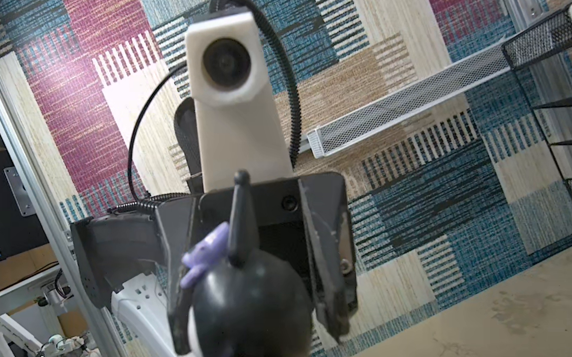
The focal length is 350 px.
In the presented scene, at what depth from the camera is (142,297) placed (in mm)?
446

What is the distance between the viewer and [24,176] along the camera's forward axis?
0.659 m

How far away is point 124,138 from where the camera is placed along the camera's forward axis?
714 millimetres

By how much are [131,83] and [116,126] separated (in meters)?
0.089

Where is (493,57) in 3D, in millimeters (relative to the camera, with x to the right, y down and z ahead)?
(369, -199, 727)

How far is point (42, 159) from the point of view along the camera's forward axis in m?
0.689

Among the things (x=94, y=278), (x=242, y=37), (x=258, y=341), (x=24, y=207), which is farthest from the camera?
(x=24, y=207)

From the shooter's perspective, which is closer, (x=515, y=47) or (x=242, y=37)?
(x=242, y=37)

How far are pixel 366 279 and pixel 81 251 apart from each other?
558 mm

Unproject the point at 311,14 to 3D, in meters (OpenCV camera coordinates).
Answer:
(0.044, -0.308, 0.776)

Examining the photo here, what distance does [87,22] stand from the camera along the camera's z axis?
714 mm

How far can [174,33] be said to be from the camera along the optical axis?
73.7 centimetres

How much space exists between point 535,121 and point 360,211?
392 millimetres

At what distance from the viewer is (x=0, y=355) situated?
99.4 centimetres

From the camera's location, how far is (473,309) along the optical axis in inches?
26.12

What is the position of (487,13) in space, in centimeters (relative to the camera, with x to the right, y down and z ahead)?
(39.9, -30.6, 81.9)

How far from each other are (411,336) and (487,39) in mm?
582

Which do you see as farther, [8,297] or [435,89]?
[8,297]

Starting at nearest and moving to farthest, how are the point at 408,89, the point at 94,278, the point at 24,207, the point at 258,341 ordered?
1. the point at 258,341
2. the point at 94,278
3. the point at 408,89
4. the point at 24,207

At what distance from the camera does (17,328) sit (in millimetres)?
1036

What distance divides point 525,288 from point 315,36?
0.588 metres

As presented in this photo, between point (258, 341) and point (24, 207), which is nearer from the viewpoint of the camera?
point (258, 341)

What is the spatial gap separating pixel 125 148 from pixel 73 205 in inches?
6.24
